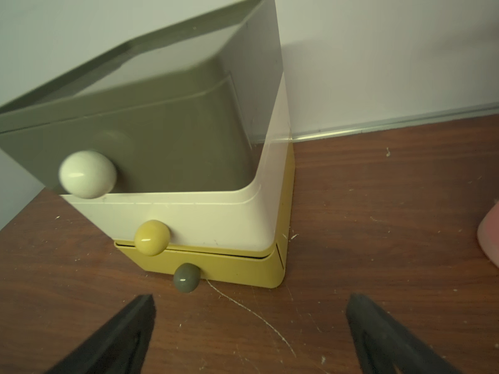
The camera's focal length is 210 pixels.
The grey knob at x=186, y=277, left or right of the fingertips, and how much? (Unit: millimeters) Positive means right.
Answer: -60
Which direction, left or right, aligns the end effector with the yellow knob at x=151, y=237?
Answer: left
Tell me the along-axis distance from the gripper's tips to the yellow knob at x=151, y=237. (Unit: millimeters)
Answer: 77
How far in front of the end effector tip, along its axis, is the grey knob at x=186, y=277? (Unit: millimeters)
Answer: 96
